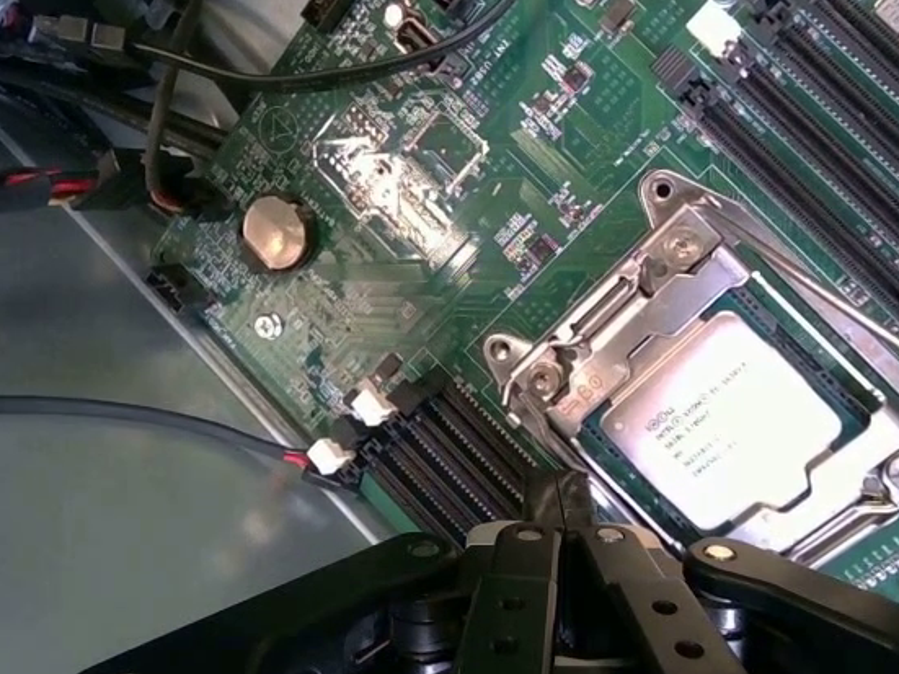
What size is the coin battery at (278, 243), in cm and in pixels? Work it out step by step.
Physical size ≈ 2.1 cm
Endpoints: (278, 195), (278, 271)
Apparent size = 271 − 195 = 76 px
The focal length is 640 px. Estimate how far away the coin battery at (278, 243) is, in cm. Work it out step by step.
Depth = focal length × physical size / apparent size = 640 × 2.1 / 76 = 17.7 cm
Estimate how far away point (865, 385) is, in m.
0.140
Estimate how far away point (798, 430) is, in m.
0.143
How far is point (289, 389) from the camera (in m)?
0.189
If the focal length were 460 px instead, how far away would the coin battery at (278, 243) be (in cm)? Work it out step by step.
Depth = focal length × physical size / apparent size = 460 × 2.1 / 76 = 12.7 cm
